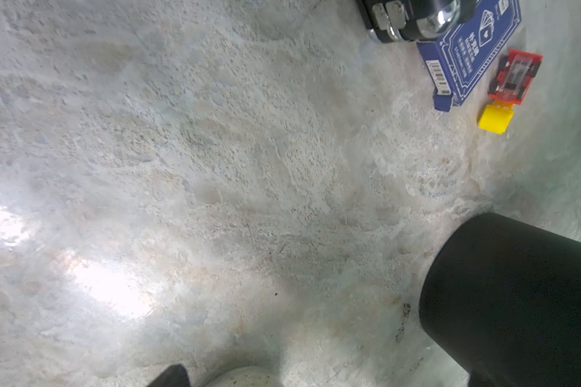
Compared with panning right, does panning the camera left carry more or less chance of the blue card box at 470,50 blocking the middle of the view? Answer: Less
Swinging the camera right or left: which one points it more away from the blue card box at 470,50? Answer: Left
